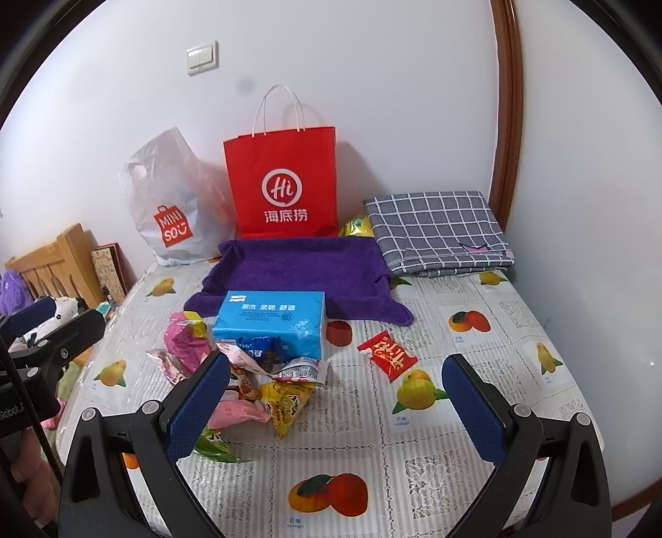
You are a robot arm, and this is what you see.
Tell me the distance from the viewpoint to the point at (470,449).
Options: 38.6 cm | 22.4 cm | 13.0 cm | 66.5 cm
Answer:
22.4 cm
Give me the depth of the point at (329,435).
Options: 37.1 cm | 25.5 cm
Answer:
25.5 cm
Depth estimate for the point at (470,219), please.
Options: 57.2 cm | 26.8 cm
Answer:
57.2 cm
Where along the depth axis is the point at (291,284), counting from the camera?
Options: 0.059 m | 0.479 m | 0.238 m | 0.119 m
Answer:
0.479 m
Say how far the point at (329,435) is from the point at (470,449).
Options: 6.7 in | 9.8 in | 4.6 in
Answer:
6.7 in
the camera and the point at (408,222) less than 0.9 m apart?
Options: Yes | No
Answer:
Yes
